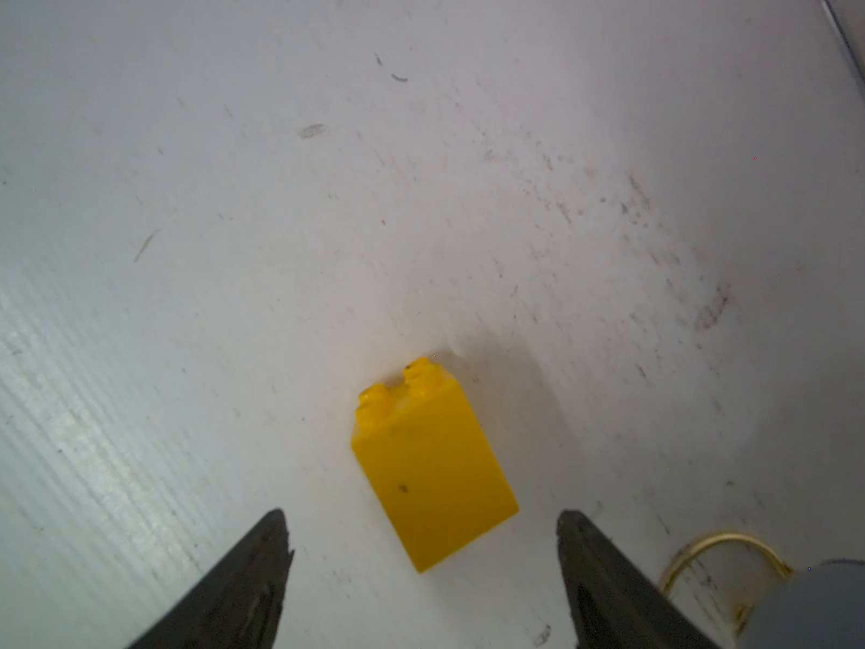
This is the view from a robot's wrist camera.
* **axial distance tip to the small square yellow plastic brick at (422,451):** 0.009 m
